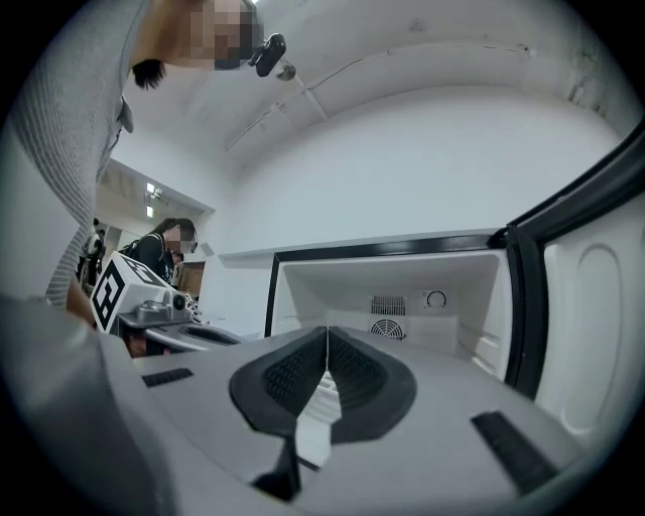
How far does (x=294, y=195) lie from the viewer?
1315 millimetres

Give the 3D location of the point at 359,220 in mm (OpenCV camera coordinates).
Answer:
(208, -206, 932)

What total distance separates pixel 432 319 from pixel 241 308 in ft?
5.281

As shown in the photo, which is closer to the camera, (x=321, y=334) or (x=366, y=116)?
(x=321, y=334)

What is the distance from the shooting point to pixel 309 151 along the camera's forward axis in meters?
1.413

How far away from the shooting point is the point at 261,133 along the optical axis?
169.1 cm

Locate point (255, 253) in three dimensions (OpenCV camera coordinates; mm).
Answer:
(-713, 6, 1445)

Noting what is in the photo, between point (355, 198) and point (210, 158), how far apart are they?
2.240 m

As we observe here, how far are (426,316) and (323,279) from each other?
0.919 ft

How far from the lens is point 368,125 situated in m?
1.105

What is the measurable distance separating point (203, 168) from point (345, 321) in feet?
8.290

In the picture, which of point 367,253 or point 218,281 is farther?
point 218,281

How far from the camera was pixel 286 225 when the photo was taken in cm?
125.4

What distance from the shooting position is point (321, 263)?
0.838 ft

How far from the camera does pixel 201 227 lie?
1.960 meters

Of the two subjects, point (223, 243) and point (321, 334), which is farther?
point (223, 243)

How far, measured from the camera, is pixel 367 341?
8.3 centimetres

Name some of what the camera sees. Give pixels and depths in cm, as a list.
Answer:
- small dial (435, 299): 31.5 cm
- round fan grille (388, 330): 35.0 cm
